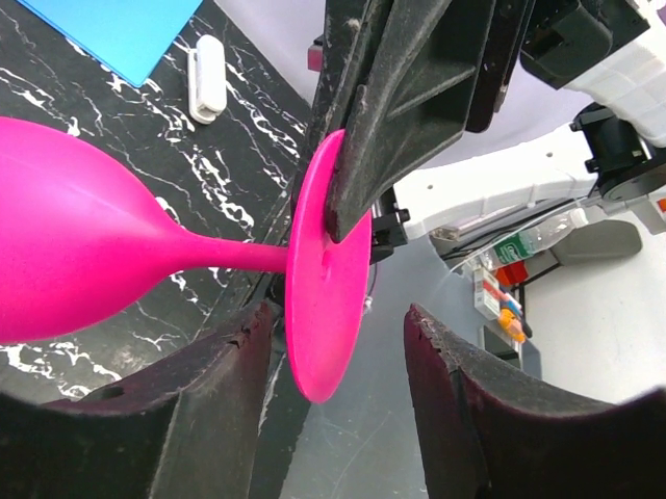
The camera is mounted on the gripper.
Answer this for the image: the point at 466,250 closer to the camera than the point at 665,107?

No

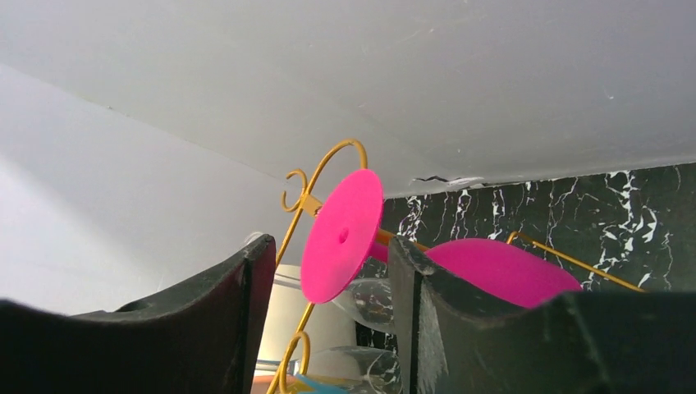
Answer this for the image: the point at 501,181 closer to the camera than the point at 176,314?

No

